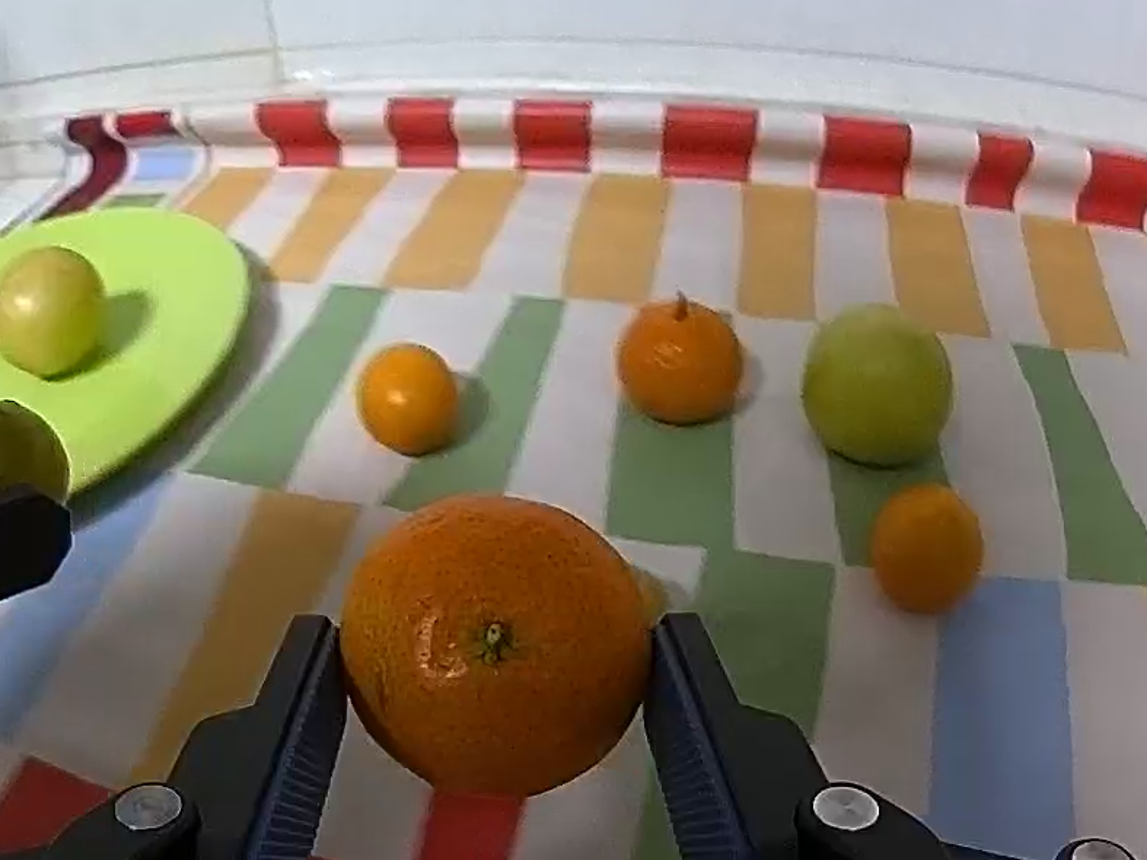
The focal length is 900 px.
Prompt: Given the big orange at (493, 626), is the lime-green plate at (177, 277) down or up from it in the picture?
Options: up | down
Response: up

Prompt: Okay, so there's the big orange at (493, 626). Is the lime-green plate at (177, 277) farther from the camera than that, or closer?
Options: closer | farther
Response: farther

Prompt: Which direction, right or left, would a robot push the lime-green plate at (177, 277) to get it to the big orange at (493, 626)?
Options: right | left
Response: right

